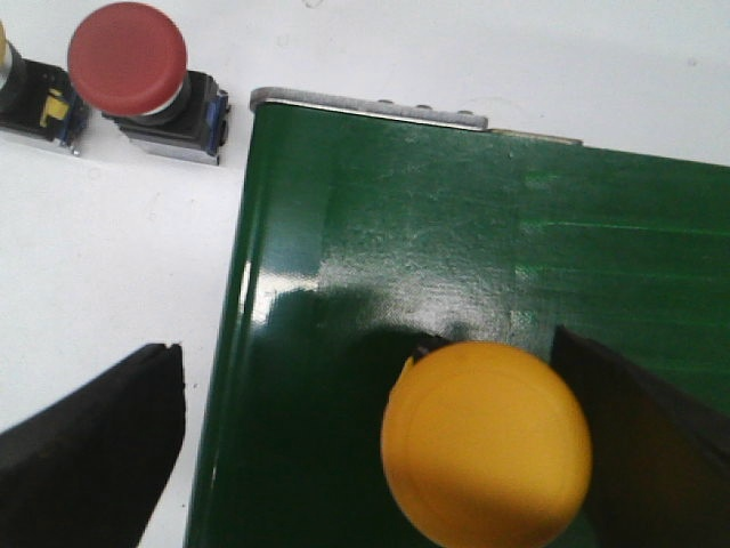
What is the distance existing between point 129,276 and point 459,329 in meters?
0.150

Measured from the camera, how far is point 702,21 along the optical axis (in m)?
0.271

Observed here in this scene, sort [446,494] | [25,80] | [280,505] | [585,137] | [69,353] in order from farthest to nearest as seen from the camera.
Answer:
[585,137] > [69,353] > [25,80] > [280,505] > [446,494]

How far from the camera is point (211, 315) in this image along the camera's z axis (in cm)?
24.6

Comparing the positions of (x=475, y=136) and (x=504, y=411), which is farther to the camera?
(x=475, y=136)

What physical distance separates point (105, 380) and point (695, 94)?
0.925 feet

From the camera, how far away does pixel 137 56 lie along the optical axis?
0.182 metres

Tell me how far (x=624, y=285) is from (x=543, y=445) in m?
0.104

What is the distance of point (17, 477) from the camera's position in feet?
0.212

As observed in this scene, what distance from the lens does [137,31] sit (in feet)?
0.600

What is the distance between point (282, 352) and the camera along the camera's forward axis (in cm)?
17.9

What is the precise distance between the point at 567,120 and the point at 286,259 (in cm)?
15.9

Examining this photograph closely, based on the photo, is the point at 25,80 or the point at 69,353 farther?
the point at 69,353

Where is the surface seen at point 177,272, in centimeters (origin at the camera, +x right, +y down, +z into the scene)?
(-8.3, 1.0, 24.8)

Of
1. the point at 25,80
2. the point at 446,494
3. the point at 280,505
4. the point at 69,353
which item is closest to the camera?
the point at 446,494

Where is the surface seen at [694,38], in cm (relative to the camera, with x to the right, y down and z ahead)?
(15.7, -10.1, 27.0)

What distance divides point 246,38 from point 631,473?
241mm

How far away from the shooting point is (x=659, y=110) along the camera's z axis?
10.45 inches

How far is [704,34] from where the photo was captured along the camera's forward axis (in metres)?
0.270

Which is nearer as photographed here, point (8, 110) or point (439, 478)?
point (439, 478)

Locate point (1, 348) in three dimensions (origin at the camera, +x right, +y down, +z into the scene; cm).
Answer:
(-15.6, 4.3, 24.2)

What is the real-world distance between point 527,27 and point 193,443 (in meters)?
0.242

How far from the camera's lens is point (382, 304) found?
0.182 meters
